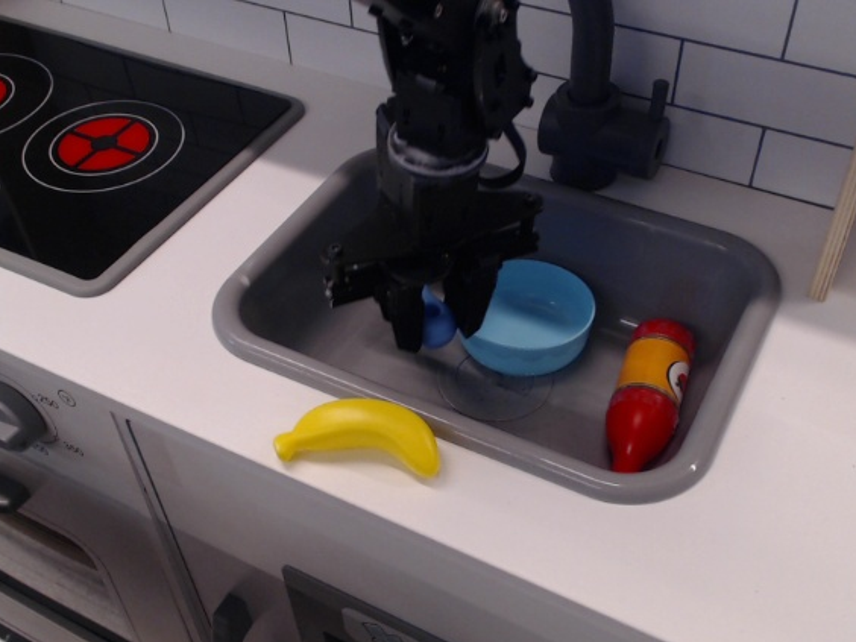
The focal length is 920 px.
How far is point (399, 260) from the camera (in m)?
0.404
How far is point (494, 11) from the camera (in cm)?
30.7
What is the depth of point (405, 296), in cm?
40.6
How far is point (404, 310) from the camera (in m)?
0.413
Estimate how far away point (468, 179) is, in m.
0.374
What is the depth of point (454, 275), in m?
0.439
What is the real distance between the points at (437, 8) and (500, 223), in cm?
12.8
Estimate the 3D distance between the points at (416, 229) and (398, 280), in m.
0.027
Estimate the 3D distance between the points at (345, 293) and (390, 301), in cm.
2.0
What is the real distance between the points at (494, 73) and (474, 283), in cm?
11.2
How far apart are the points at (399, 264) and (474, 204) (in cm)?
4.3
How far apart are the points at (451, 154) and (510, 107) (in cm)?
3.0
